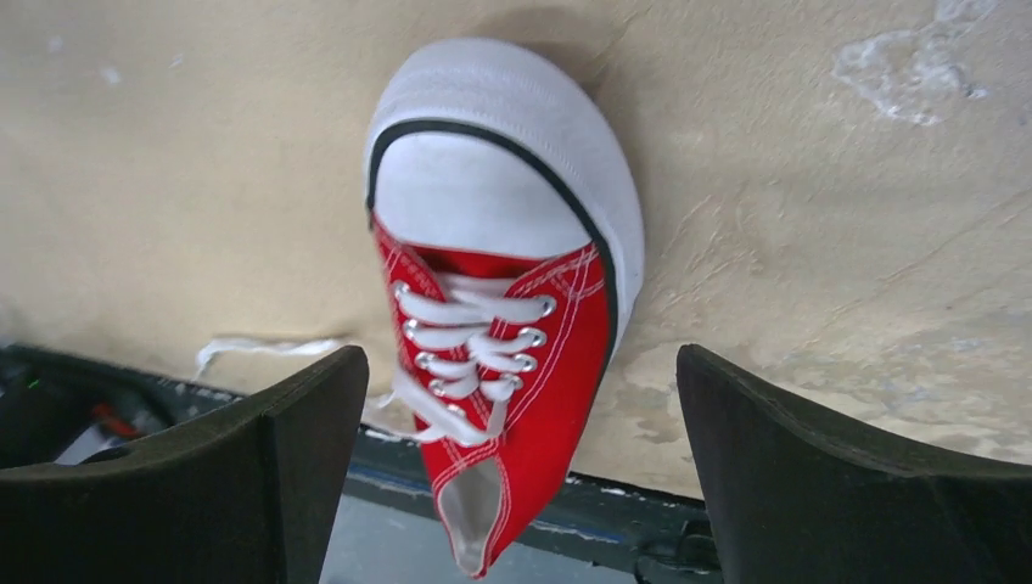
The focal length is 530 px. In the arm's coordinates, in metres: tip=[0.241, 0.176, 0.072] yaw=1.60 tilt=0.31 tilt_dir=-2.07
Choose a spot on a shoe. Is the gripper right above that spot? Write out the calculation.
Shoe: at (503, 197)
Going straight down, the gripper lands at: (537, 308)
Error right in the image ≈ -0.010 m
Error up in the image ≈ 0.038 m
Image right, in the arm's axes = (cos(yaw), sin(yaw)) = (cos(1.60), sin(1.60)) = (-0.029, 1.000)
Image up, in the arm's axes = (-sin(yaw), cos(yaw)) = (-1.000, -0.029)
Move = error right * image right + error up * image up = -0.010 * (-0.029, 1.000) + 0.038 * (-1.000, -0.029) = (-0.038, -0.011) m
Goal = tip + move = (0.241, 0.176) + (-0.038, -0.011) = (0.203, 0.165) m
Length of the move = sqrt((-0.038)^2 + (-0.011)^2) = 0.040 m
Lined up (within 0.02 m)? 0.040 >= 0.02, so no
